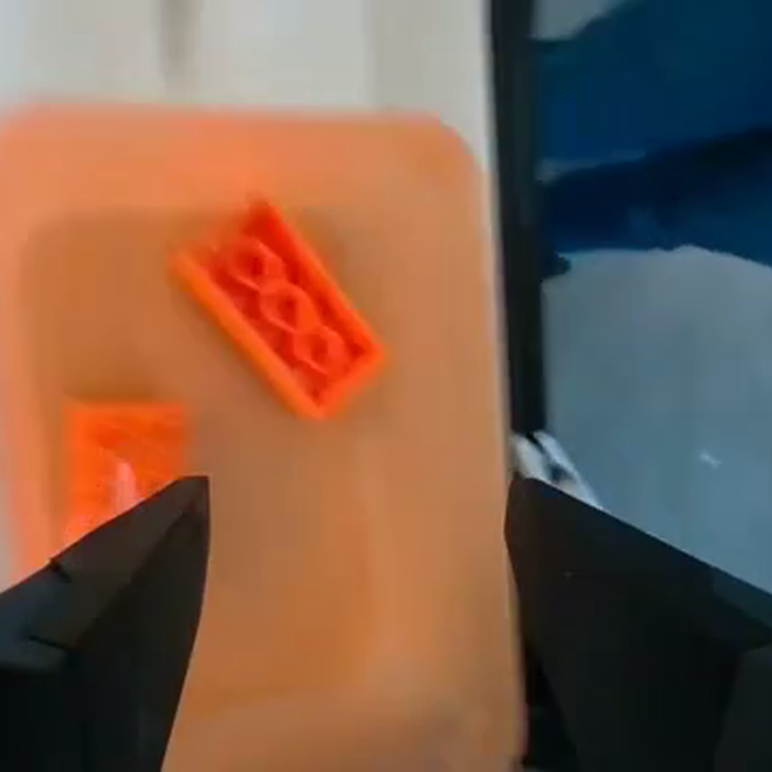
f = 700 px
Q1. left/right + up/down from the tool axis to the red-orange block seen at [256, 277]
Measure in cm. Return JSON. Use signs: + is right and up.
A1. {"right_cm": -2.6, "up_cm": 1.7}

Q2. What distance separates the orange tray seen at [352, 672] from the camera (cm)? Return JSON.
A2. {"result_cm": 24.0}

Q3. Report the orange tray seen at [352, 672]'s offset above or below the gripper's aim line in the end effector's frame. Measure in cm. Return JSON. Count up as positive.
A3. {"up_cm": -11.8}

